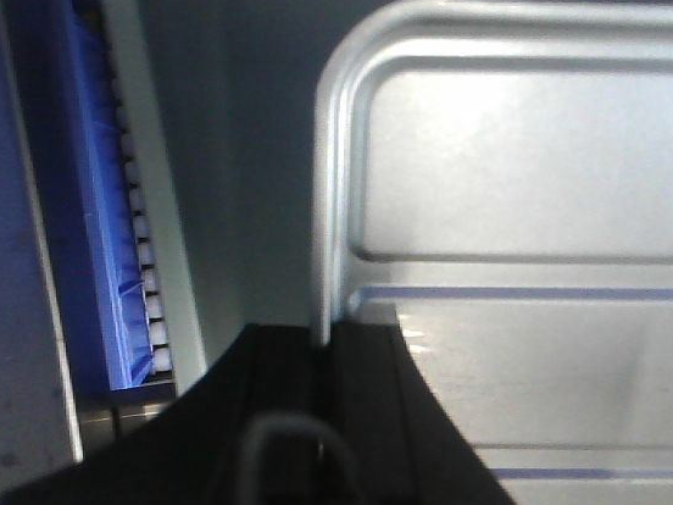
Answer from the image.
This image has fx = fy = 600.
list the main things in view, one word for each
gripper, tray, rollers
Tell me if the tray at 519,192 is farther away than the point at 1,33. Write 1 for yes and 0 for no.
0
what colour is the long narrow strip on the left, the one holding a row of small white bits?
bright blue
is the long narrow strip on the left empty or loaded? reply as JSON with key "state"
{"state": "empty"}
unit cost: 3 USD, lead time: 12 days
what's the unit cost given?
The unit cost is 3 USD.
